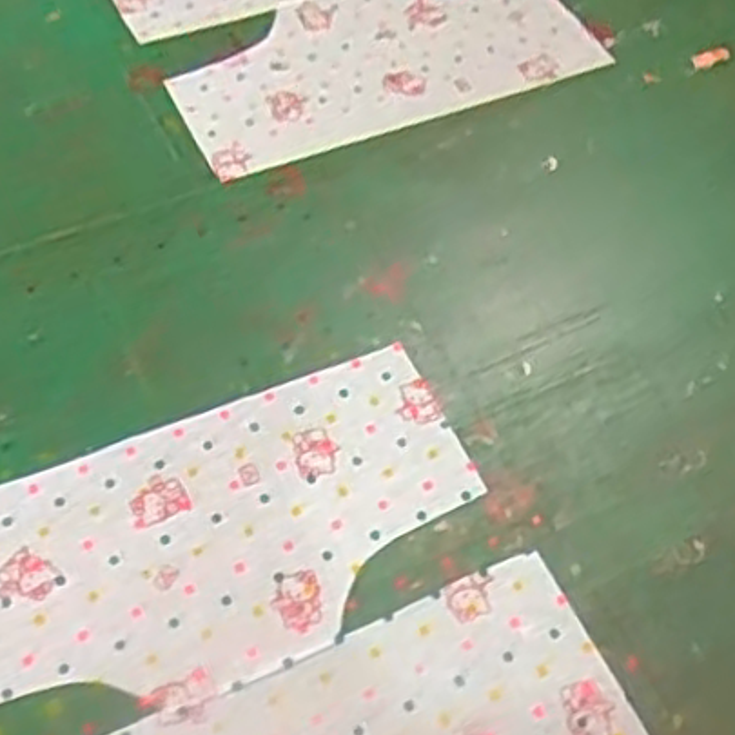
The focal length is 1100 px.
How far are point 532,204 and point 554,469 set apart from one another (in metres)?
0.225

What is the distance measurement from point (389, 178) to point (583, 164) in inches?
5.62

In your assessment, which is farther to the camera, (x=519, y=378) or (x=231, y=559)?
(x=519, y=378)

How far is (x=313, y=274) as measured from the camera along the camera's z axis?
0.736m

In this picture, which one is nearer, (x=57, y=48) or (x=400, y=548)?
(x=400, y=548)

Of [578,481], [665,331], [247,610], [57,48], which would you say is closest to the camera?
[247,610]

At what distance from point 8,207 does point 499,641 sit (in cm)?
44.6

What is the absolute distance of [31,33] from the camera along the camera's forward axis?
2.913 ft

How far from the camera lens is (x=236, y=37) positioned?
891mm

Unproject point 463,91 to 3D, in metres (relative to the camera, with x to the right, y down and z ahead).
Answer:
(0.074, -0.210, 0.860)

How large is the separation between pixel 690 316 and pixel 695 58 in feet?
0.888

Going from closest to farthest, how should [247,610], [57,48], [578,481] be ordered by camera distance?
1. [247,610]
2. [578,481]
3. [57,48]

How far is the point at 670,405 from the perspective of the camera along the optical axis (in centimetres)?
68.2

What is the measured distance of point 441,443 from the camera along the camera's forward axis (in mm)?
652

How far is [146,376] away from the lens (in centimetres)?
67.8

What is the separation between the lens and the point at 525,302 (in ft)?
2.404

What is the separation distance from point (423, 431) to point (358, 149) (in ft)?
0.856

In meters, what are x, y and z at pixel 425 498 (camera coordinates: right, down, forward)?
(0.033, 0.075, 0.627)

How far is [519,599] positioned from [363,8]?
534 mm

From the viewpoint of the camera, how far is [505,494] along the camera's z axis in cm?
63.1

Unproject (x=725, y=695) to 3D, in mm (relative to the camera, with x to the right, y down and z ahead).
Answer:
(186, 171, 560)

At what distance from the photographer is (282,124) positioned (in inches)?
32.59

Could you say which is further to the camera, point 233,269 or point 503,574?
point 233,269
